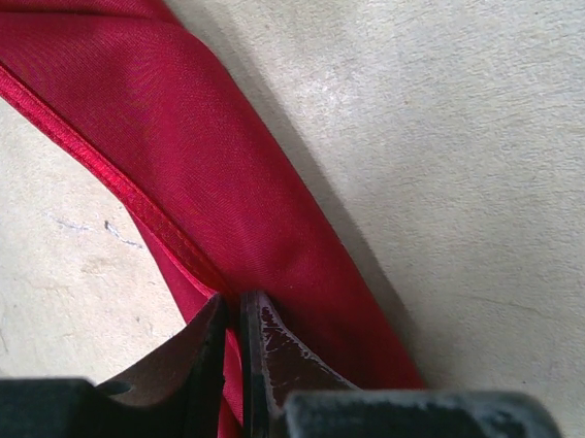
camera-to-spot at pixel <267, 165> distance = 13 centimetres
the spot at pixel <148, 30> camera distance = 13 centimetres
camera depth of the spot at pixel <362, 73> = 12 centimetres
